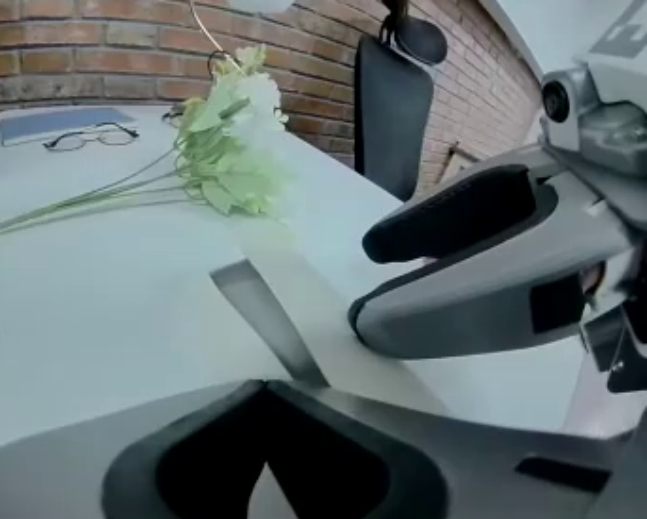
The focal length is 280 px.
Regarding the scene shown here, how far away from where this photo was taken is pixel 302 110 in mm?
827

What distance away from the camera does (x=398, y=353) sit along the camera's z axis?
0.323ft

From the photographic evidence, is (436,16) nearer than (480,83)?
Yes

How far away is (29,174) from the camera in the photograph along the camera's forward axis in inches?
7.55

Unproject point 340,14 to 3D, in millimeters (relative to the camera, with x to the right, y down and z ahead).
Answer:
(82, -728, 692)

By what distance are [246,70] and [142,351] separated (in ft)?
0.88

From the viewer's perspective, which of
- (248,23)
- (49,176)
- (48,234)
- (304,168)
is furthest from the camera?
(248,23)

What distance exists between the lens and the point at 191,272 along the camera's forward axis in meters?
0.18

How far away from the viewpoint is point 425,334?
0.09 meters

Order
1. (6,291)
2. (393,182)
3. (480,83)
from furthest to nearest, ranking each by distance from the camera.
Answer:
(480,83) → (393,182) → (6,291)

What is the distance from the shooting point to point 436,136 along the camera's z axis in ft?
4.55

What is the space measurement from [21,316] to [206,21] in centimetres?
72.8

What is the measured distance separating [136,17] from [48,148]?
1.380 ft

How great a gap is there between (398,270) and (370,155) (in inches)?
22.42

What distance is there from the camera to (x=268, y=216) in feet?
0.88

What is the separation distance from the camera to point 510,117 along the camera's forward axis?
1.87m

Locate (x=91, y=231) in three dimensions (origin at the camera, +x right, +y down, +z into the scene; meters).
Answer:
(-0.174, -0.020, 0.170)

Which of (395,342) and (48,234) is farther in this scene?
(48,234)

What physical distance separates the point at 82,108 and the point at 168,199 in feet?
1.35

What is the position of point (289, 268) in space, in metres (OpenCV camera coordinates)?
(-0.025, 0.007, 0.214)

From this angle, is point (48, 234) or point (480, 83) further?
point (480, 83)

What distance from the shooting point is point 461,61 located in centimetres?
115.3

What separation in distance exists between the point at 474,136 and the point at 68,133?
1997 millimetres
